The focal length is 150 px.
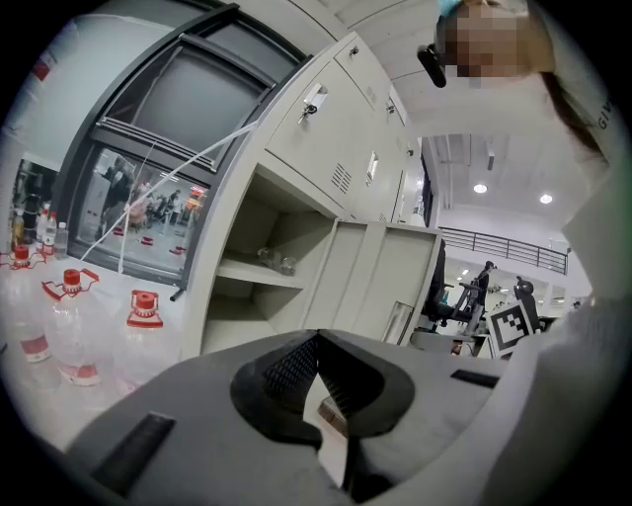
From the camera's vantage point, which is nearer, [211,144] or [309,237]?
[309,237]

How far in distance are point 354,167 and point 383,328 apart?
444 mm

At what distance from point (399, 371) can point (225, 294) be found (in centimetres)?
74.4

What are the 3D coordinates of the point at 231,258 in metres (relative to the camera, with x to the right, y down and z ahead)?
(-0.253, 0.015, 0.411)

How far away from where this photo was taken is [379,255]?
34.5cm

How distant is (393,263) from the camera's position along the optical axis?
1.075 feet

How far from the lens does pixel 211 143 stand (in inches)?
25.93

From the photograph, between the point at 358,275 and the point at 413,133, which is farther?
the point at 413,133

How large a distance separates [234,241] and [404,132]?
3.494 feet

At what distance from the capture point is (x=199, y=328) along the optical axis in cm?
21.7

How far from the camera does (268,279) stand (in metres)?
0.361

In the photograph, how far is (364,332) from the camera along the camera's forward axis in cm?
32.2

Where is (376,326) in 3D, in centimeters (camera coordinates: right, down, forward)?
(13.9, 17.0, 31.3)

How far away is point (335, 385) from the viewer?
3.11 inches

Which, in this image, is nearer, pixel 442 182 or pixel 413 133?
pixel 413 133

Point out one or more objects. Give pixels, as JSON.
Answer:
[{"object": "open locker", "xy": [267, 267]}]

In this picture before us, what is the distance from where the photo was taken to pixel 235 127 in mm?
707

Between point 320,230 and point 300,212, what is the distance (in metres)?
0.154
